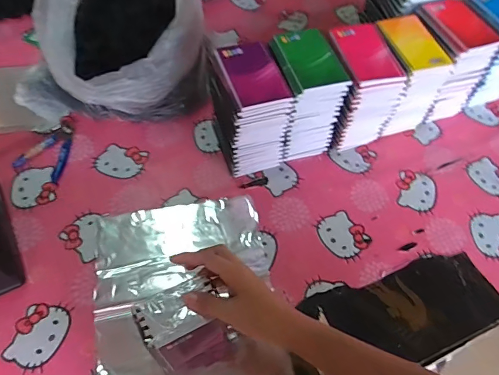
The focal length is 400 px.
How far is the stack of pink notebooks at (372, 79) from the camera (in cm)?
70.0
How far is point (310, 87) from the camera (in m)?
0.635
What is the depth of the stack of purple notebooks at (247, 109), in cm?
65.7
